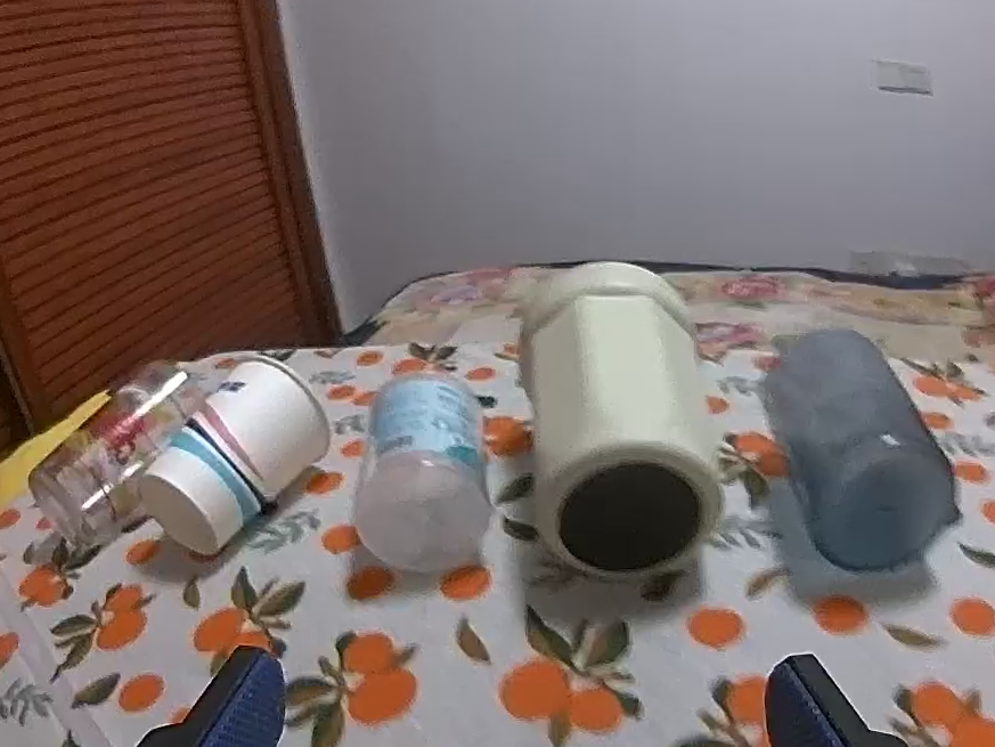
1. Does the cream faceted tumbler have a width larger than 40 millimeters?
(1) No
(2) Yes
(2)
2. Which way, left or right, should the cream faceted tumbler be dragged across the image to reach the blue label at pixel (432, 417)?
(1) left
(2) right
(1)
